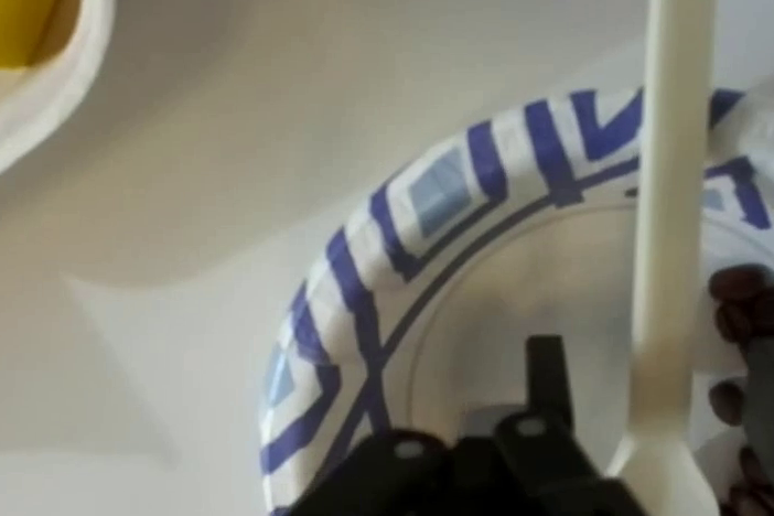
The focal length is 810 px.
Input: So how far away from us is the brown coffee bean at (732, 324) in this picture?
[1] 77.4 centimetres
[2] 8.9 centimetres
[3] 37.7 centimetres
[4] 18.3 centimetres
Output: 4
